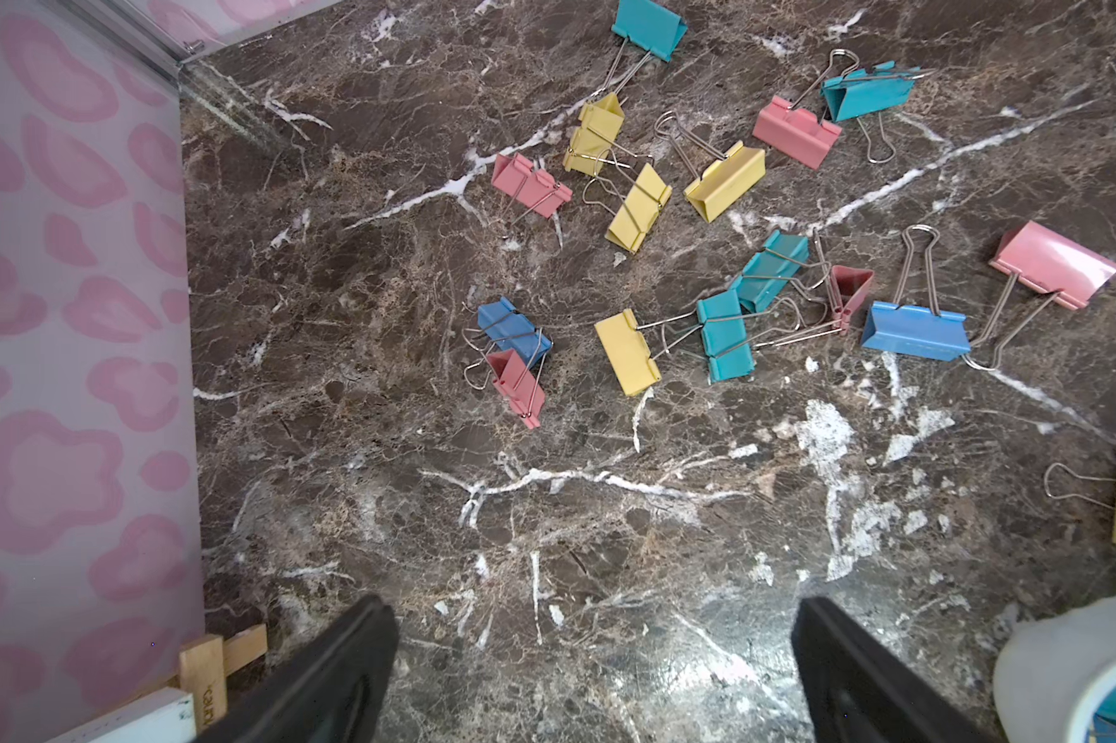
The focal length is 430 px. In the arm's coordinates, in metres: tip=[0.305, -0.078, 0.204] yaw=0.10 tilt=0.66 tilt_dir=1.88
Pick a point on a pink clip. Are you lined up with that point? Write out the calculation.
Pink clip: pixel (790, 130)
Where the gripper would land if lowered vertically: (639, 512)
Gap right in the picture ≈ 0.106 m
Gap up in the picture ≈ 0.232 m
Picture right, in the arm's axes = (cos(yaw), sin(yaw)) = (cos(0.10), sin(0.10)) = (0.995, 0.100)
Picture up, in the arm's axes = (-sin(yaw), cos(yaw)) = (-0.100, 0.995)
Move = gap right × picture right + gap up × picture up = 0.106 × (0.995, 0.100) + 0.232 × (-0.100, 0.995) = (0.082, 0.241) m
Goal = tip + move = (0.305, -0.078) + (0.082, 0.241) = (0.387, 0.163) m
Length of the move = √(0.082² + 0.241²) = 0.255 m
Lined up (within 0.02 m)? 0.255 ≥ 0.02, so no
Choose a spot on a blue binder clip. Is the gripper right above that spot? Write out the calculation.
Blue binder clip: pixel (912, 330)
Where the gripper would land if lowered vertically: (639, 512)
Gap right in the picture ≈ 0.165 m
Gap up in the picture ≈ 0.103 m
Picture right, in the arm's axes = (cos(yaw), sin(yaw)) = (cos(0.10), sin(0.10)) = (0.995, 0.100)
Picture up, in the arm's axes = (-sin(yaw), cos(yaw)) = (-0.100, 0.995)
Move = gap right × picture right + gap up × picture up = 0.165 × (0.995, 0.100) + 0.103 × (-0.100, 0.995) = (0.154, 0.119) m
Goal = tip + move = (0.305, -0.078) + (0.154, 0.119) = (0.459, 0.041) m
Length of the move = √(0.154² + 0.119²) = 0.195 m
Lined up (within 0.02 m)? 0.195 ≥ 0.02, so no
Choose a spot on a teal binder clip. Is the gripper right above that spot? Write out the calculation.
Teal binder clip: pixel (718, 311)
Where the gripper would land if lowered vertically: (639, 512)
Gap right in the picture ≈ 0.055 m
Gap up in the picture ≈ 0.120 m
Picture right, in the arm's axes = (cos(yaw), sin(yaw)) = (cos(0.10), sin(0.10)) = (0.995, 0.100)
Picture up, in the arm's axes = (-sin(yaw), cos(yaw)) = (-0.100, 0.995)
Move = gap right × picture right + gap up × picture up = 0.055 × (0.995, 0.100) + 0.120 × (-0.100, 0.995) = (0.043, 0.125) m
Goal = tip + move = (0.305, -0.078) + (0.043, 0.125) = (0.348, 0.047) m
Length of the move = √(0.043² + 0.125²) = 0.132 m
Lined up (within 0.02 m)? 0.132 ≥ 0.02, so no
